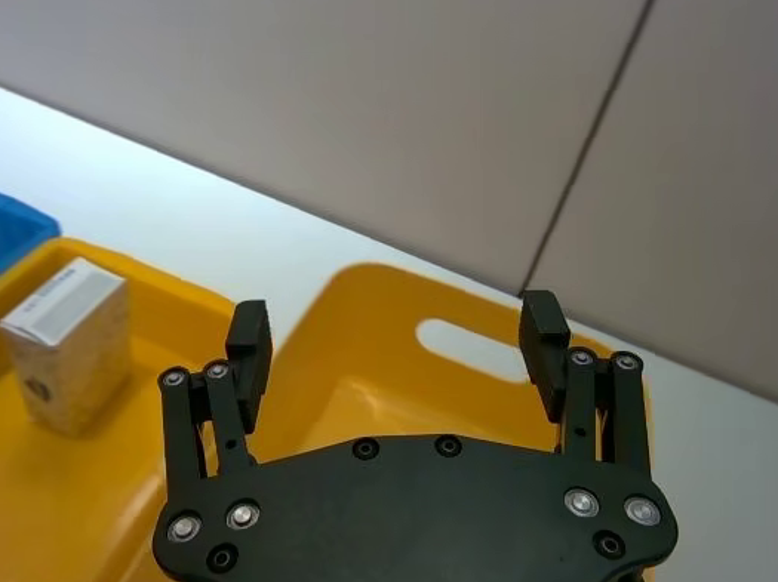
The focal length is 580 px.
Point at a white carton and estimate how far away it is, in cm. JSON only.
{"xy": [68, 330], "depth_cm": 31.4}
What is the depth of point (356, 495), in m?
0.110
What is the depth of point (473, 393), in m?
0.407
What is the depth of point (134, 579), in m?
0.220
